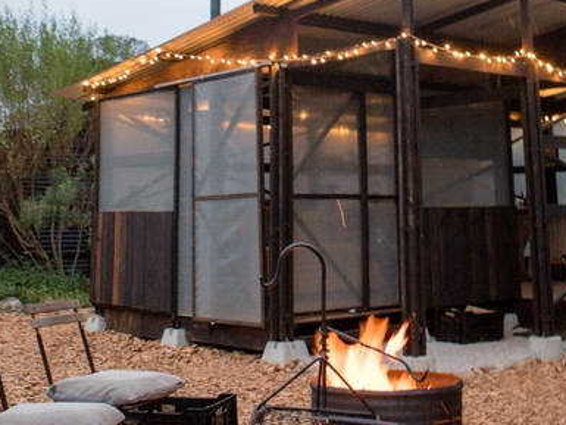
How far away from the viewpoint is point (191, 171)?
7680 millimetres

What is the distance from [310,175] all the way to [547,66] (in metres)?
2.60

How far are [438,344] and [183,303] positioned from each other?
285 cm

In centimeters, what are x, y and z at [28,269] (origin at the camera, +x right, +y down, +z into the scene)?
(-432, 99, 1231)

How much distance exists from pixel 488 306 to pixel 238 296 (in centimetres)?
325

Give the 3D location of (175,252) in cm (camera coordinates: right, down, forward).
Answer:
(-118, 44, 786)

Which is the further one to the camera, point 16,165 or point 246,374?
point 16,165

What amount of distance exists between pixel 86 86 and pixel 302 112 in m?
3.21

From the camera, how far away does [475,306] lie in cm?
829

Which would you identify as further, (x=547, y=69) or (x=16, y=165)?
(x=16, y=165)

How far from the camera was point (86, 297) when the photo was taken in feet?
37.6

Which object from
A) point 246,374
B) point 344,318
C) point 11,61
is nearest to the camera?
point 246,374

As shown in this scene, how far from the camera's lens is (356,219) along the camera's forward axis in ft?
24.4

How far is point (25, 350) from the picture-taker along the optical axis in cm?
772

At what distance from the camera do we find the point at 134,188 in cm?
861

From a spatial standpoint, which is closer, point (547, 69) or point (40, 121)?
point (547, 69)

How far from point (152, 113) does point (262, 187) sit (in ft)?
7.14

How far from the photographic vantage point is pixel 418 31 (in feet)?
26.7

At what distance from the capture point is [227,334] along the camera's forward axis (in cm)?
732

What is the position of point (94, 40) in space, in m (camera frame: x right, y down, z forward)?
(-3.51, -3.21, 13.69)

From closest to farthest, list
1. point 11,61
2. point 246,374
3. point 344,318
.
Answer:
point 246,374 < point 344,318 < point 11,61

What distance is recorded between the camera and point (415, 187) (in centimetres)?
603

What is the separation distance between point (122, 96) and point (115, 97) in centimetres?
15
